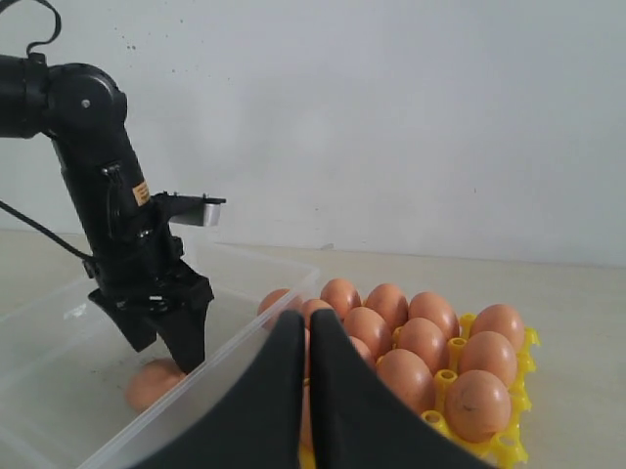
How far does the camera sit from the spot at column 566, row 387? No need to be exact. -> The depth is 17 inches.
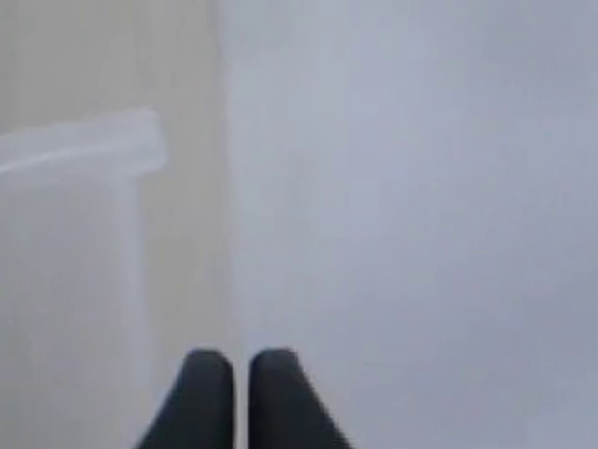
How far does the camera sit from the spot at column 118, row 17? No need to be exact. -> The depth is 15 inches.
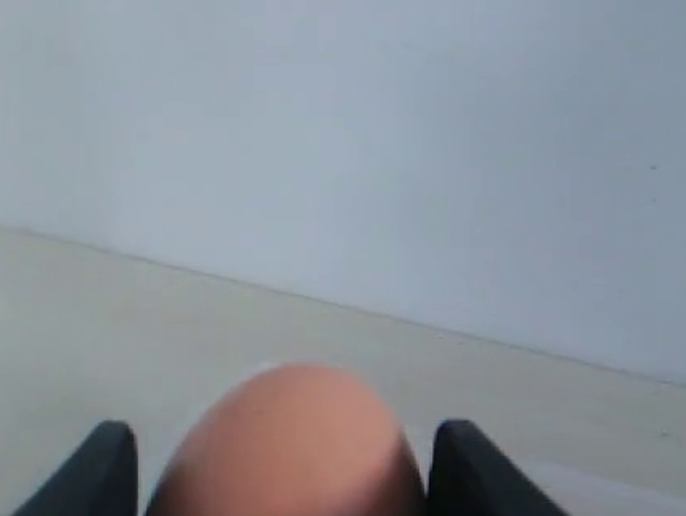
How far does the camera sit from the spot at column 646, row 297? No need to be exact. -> The depth is 17 inches.
